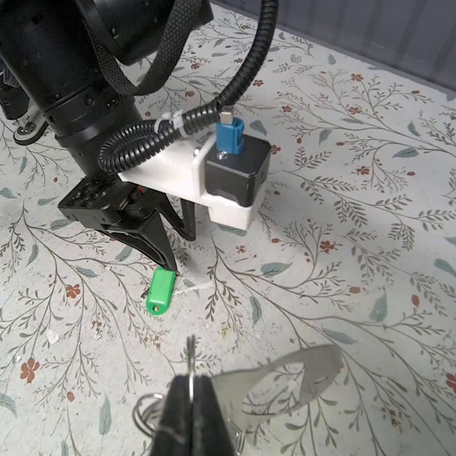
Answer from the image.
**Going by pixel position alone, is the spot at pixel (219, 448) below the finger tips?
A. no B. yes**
B

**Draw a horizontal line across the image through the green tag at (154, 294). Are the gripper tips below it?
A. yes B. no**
A

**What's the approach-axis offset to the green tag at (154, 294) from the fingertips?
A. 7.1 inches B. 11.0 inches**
A

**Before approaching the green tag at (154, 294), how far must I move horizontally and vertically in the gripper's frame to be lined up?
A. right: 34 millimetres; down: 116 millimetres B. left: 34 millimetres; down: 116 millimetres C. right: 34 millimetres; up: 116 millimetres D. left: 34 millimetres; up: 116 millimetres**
B

